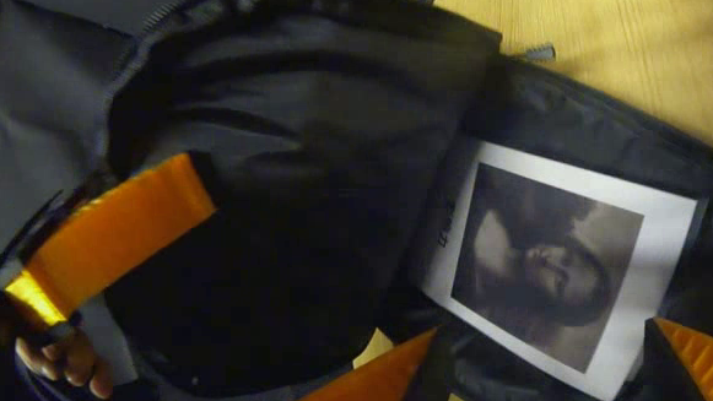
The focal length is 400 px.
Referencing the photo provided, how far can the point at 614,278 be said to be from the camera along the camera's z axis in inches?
8.11

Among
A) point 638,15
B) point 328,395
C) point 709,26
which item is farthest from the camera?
point 638,15

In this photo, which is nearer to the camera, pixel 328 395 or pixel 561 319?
pixel 328 395

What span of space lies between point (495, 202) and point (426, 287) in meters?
0.131

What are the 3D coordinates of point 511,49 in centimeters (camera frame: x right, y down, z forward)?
(14.8, -17.6, 35.6)

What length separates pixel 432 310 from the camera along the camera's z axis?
36.6 centimetres

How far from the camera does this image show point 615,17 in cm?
25.2

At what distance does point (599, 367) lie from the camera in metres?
0.213

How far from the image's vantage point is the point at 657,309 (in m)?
0.179

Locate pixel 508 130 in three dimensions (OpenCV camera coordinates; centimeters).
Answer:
(11.8, -6.3, 29.1)

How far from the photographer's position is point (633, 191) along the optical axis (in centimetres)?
19.6

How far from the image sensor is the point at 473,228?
318 mm

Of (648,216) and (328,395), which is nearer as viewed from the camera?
(328,395)

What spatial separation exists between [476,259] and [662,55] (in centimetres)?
24.4

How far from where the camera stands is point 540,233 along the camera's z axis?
10.17 inches

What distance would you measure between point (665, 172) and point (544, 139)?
9.9 centimetres

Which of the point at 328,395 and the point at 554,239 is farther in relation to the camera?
the point at 554,239

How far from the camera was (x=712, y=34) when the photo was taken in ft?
0.580

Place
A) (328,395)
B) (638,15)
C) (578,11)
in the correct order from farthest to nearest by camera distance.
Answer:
(578,11)
(638,15)
(328,395)

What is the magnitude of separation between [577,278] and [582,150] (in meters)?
0.106

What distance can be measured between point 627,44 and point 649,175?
0.138 metres

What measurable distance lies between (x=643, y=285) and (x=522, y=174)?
128 mm

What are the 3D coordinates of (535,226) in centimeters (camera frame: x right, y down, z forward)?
(12.6, 2.2, 26.2)
